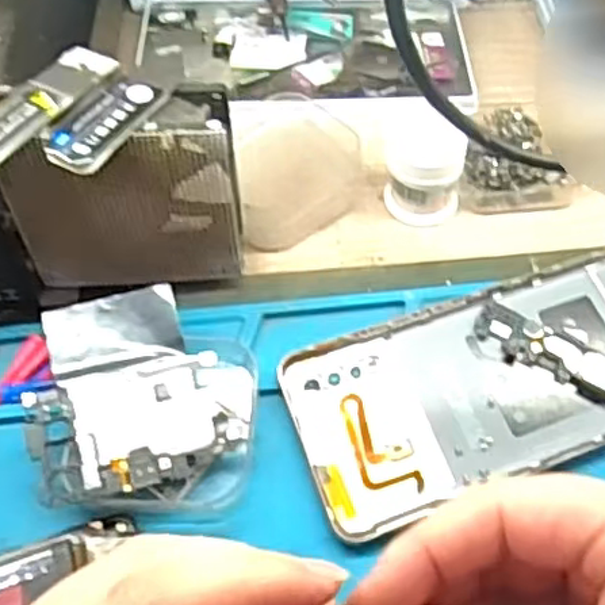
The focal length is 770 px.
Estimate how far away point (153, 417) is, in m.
0.263
